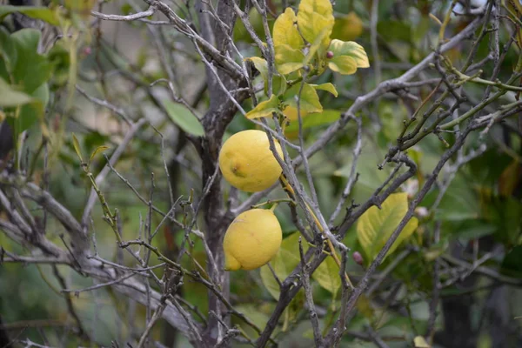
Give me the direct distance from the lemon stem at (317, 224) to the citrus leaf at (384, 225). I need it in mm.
199

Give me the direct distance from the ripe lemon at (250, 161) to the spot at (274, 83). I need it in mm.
77

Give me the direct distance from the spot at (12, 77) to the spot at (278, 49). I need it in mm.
242

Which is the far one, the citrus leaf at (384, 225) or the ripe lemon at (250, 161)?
citrus leaf

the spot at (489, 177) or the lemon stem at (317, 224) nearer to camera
lemon stem at (317, 224)

